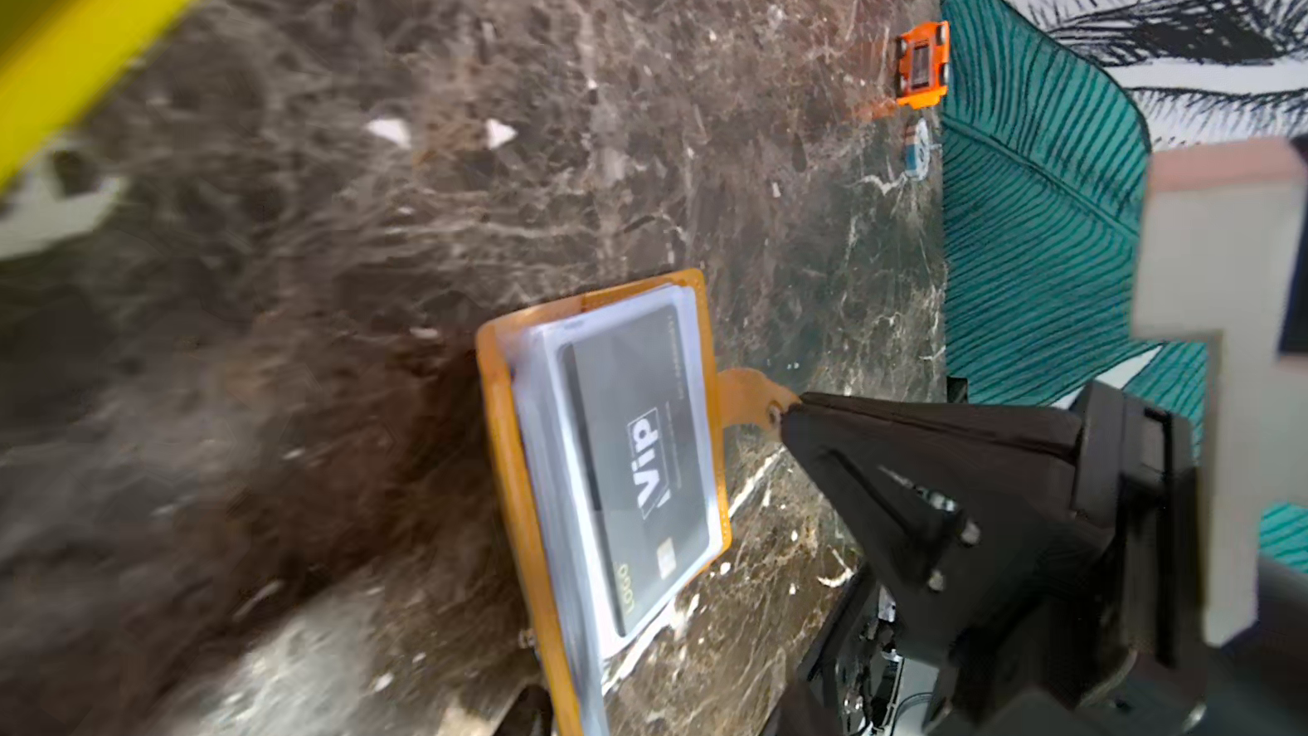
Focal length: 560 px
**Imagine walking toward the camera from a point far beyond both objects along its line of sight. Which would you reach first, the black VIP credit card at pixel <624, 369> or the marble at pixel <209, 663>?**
The black VIP credit card

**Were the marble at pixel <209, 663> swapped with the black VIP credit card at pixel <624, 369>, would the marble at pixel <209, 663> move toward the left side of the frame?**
No

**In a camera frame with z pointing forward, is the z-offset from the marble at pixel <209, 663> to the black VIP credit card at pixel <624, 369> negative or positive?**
Positive

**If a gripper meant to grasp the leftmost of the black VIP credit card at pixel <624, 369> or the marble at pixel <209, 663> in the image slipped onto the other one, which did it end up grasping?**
The black VIP credit card

